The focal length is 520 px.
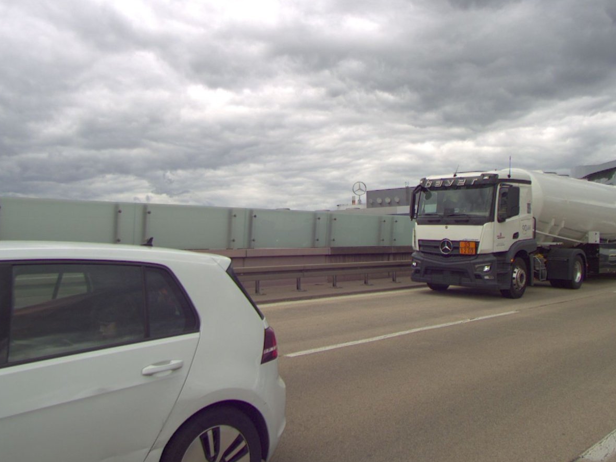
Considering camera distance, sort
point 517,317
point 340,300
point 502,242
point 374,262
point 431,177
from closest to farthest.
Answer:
1. point 517,317
2. point 340,300
3. point 502,242
4. point 431,177
5. point 374,262

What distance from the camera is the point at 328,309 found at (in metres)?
10.2

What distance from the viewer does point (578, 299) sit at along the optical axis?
40.1 ft

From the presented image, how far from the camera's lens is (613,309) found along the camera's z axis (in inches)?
425

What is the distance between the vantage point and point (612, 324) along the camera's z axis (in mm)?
9023

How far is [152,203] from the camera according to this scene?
11.3 metres

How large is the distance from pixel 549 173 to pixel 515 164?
978 millimetres

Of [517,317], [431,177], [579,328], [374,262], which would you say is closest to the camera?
[579,328]

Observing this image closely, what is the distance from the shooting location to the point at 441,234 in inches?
516

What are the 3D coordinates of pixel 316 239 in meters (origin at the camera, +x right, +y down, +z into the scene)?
(0.24, 0.24, 14.96)

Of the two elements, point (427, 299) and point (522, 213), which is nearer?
point (427, 299)

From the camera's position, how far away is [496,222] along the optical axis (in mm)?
12311

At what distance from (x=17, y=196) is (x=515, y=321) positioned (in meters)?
9.28

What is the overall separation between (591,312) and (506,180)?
141 inches

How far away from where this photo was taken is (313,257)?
584 inches

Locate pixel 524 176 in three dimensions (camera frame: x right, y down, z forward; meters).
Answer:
(5.31, -1.28, 13.04)

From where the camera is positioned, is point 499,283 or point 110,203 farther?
point 499,283

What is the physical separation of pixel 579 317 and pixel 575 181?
7723 millimetres

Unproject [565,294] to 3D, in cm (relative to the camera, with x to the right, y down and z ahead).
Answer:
(638, 153, 1327)

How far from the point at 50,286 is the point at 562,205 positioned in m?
15.1

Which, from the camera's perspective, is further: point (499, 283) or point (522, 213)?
point (522, 213)

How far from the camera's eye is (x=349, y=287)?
534 inches

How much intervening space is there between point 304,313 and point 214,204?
162 inches
